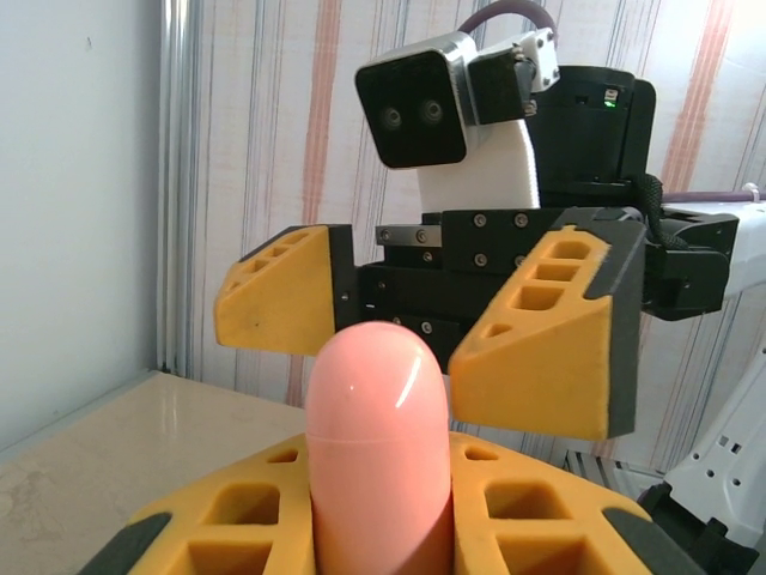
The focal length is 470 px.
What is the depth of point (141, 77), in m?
0.775
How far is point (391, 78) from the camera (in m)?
0.168
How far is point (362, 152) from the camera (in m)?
0.737
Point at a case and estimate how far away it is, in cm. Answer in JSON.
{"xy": [377, 431], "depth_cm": 6.0}
